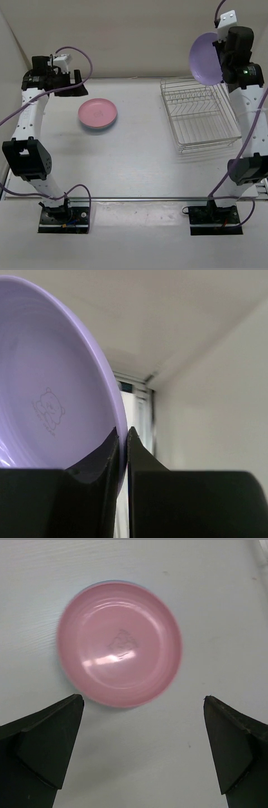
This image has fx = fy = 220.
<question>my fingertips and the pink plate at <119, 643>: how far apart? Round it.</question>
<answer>0.24 m</answer>
